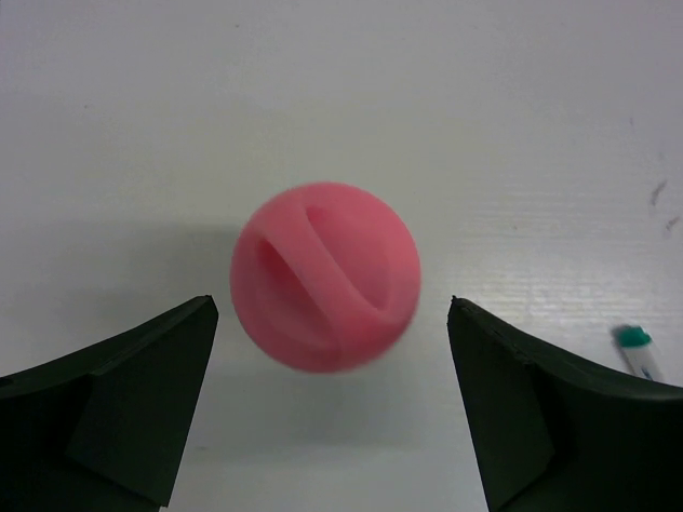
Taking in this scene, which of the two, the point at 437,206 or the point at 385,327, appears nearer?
the point at 385,327

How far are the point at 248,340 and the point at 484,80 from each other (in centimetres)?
17.8

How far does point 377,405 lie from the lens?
20.4cm

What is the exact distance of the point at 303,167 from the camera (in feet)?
0.709

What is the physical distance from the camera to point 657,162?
0.678 ft

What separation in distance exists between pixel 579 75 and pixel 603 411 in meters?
0.209

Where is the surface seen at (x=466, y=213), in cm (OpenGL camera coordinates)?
(6.2, 2.1, -21.0)

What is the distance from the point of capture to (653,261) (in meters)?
0.202

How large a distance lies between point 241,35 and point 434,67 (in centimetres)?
10.4

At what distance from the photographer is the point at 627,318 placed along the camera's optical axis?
201 mm

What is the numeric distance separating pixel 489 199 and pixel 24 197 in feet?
0.790

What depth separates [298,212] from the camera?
0.082 metres

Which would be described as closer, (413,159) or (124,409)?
(124,409)

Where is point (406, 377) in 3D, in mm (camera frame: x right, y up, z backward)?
(32, -59, -204)

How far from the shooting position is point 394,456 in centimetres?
20.2

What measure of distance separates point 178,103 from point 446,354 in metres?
0.188

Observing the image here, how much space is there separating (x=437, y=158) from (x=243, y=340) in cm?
13.3

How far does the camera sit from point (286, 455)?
0.205 meters

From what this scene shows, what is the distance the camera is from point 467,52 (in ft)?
0.711

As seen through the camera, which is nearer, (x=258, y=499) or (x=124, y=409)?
(x=124, y=409)

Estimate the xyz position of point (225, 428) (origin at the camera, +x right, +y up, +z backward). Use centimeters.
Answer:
(-5.7, -8.5, -20.7)
